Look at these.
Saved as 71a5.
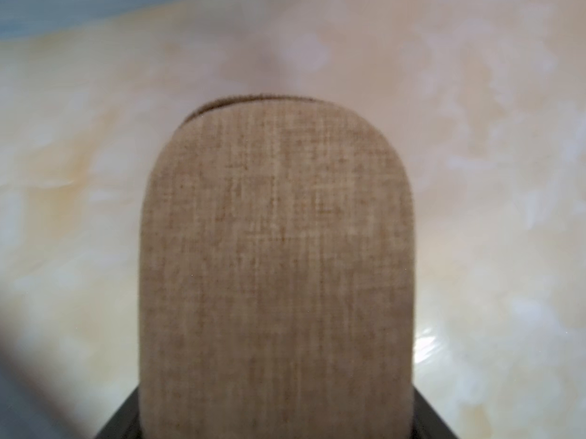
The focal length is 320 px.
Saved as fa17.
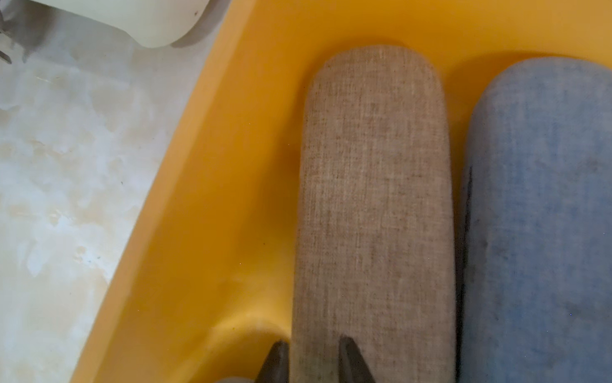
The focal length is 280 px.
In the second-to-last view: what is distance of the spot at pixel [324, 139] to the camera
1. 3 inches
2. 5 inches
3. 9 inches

1

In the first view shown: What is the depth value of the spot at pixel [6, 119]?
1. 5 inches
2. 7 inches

1

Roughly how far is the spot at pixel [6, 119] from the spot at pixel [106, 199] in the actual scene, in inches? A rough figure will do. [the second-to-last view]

2 inches.

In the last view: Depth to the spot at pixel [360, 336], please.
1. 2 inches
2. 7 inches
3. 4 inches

3

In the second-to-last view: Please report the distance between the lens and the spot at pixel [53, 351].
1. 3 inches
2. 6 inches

2

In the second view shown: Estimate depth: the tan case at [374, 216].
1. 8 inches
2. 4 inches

2

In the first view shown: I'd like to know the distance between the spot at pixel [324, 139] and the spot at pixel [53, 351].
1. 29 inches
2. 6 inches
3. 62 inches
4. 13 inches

2

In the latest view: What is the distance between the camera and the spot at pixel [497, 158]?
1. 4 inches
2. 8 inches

1

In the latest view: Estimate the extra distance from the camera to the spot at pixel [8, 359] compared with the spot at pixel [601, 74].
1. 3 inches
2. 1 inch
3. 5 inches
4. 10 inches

1

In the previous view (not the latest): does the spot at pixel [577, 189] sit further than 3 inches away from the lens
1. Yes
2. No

1

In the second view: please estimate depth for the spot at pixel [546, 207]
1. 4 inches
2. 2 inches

1

